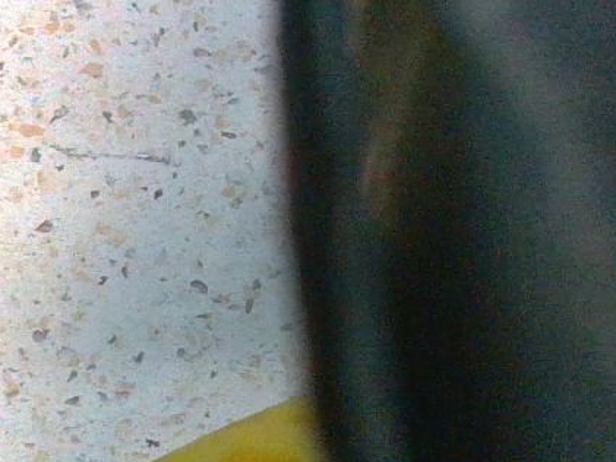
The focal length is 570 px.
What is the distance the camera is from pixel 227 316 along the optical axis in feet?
0.426

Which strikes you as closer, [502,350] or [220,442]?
[220,442]

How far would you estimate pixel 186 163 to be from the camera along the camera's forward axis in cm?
12.9

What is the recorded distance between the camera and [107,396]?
130mm

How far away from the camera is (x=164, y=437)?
0.130 m

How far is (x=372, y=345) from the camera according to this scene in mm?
132

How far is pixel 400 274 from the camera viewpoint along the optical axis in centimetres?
13.4

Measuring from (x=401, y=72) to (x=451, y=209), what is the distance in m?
0.036

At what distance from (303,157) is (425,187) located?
31mm

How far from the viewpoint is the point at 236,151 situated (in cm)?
12.9

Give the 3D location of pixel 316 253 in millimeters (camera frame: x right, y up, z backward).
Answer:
(2, -5, -130)

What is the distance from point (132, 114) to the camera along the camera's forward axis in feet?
0.421

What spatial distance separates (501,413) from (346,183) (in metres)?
0.064

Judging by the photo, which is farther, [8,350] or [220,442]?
[8,350]

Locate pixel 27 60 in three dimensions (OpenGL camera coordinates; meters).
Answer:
(-0.062, 0.038, -0.128)

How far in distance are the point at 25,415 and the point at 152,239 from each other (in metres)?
0.047

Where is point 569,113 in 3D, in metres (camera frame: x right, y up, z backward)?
(0.066, 0.030, -0.137)

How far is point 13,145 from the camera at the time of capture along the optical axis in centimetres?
12.8

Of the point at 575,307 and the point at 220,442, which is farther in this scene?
the point at 575,307

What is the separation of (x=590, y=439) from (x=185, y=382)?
0.311 feet

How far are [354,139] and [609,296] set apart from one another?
0.236 ft
